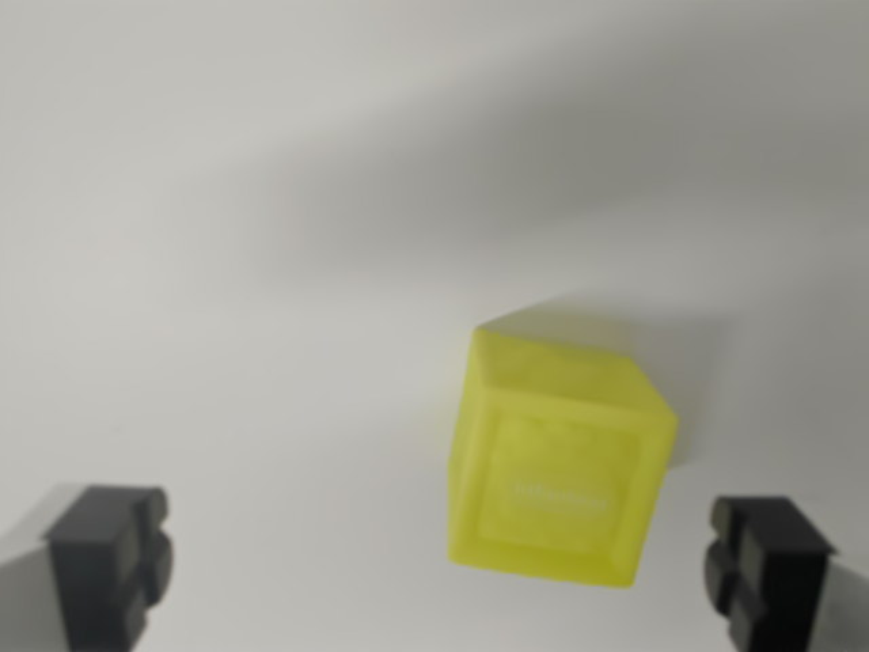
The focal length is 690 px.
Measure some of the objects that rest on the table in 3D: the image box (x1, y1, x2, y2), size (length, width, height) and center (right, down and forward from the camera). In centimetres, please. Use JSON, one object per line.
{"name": "yellow cube", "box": [448, 330, 678, 587], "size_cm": [5.7, 5.5, 5.4], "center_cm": [3.5, 3.8, 21.7]}

